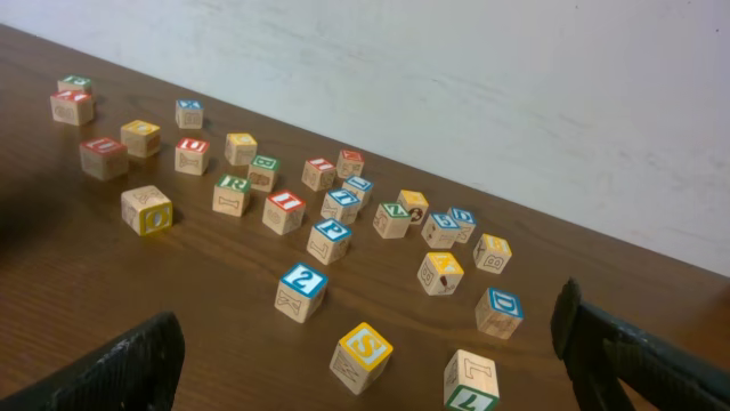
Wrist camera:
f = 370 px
Projected onto the approach axis, the distance from the fingertips to the butterfly block at pixel [285, 204] comes to 10.4 in.
In this image, the depth of the cube at pixel [145, 203] is roughly 12.5 in.
To line the gripper up with the butterfly block at pixel [285, 204], it needs to move 3.0 in to the left.
To be in line with the cube at pixel [145, 203], the fingertips should slide 7.4 in to the left.
